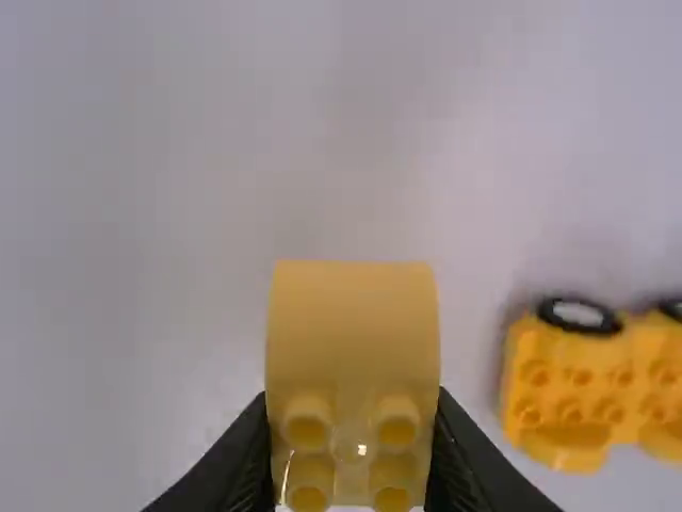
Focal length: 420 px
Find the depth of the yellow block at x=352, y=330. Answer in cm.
7.4 cm
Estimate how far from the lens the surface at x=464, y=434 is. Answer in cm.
7.0 cm
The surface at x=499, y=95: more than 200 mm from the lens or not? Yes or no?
no
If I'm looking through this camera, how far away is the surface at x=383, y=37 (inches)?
5.3 in
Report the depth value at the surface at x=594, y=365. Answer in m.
0.146 m
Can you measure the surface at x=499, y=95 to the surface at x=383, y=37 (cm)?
4.4 cm
